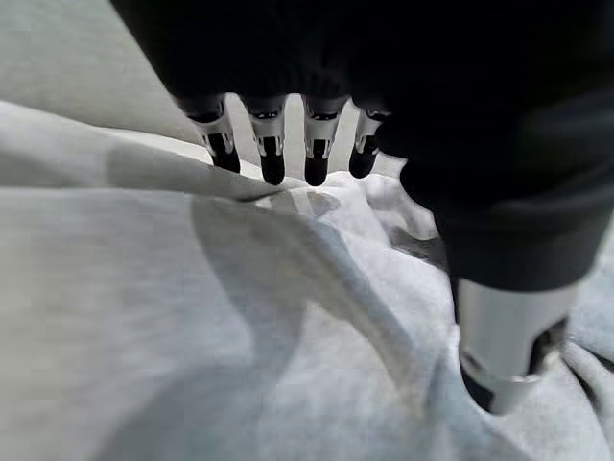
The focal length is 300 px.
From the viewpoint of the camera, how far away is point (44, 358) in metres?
0.061

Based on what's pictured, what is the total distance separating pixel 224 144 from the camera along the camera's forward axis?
133 mm

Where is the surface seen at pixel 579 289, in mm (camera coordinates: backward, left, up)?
(-163, -145, -23)

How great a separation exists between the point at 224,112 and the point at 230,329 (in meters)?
0.081

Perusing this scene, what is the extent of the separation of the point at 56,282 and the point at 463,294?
0.099m

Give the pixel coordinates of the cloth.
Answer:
(192, 318)

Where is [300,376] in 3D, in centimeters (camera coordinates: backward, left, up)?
(-8.8, 0.4, -3.8)

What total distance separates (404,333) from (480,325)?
4.5 centimetres

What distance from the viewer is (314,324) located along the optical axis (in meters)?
0.106

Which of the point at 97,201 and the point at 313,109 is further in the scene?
the point at 313,109

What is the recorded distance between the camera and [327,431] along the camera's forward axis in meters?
0.081

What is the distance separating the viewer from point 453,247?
0.070m

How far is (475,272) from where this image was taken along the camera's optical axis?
0.071 m

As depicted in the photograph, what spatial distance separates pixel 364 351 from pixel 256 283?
0.046m

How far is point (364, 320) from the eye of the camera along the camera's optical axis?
121 mm

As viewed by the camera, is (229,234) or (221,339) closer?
(221,339)

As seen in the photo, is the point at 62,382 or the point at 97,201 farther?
the point at 97,201

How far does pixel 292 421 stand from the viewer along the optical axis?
0.080 meters
